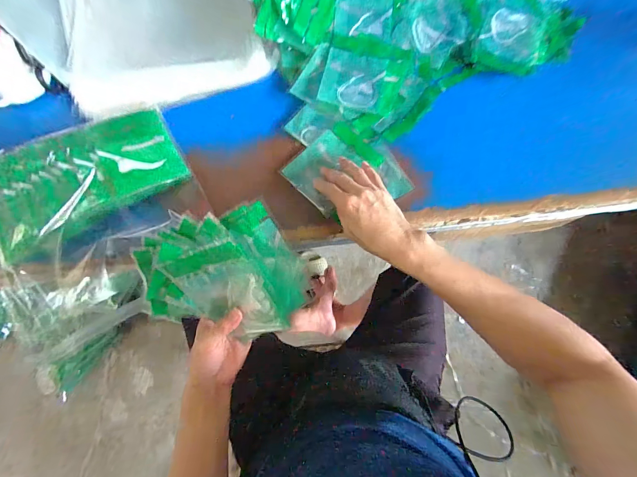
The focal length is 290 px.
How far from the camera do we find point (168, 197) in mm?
435

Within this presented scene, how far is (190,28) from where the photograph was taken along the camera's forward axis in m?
0.590

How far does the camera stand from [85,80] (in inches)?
19.20

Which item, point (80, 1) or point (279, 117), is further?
point (80, 1)

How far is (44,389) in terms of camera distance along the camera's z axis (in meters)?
1.031

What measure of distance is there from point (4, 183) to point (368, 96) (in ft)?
1.775

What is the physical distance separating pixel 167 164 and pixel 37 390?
1188mm

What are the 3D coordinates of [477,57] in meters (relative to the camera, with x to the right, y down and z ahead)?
(0.280, -0.319, 0.504)

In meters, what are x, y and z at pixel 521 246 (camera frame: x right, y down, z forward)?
(0.850, 0.032, 1.195)

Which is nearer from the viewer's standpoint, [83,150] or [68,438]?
[83,150]

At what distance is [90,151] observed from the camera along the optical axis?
1.333 ft

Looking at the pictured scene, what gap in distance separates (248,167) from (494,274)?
1.041 meters

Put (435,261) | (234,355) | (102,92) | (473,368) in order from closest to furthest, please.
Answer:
1. (435,261)
2. (234,355)
3. (102,92)
4. (473,368)

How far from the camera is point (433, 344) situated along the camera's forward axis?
1.920 ft

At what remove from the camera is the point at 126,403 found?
1.036 m

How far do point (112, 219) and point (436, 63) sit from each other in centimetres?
58.5

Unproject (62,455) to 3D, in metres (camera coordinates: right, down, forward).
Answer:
(-0.881, 0.747, 0.984)

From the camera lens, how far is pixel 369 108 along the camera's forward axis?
46.9 cm

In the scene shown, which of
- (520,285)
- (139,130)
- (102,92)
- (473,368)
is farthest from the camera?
(520,285)

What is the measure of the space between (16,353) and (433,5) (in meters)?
1.639

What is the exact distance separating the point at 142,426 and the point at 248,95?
1.165m

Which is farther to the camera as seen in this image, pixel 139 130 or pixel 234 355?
pixel 139 130

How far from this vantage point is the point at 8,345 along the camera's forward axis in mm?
1051
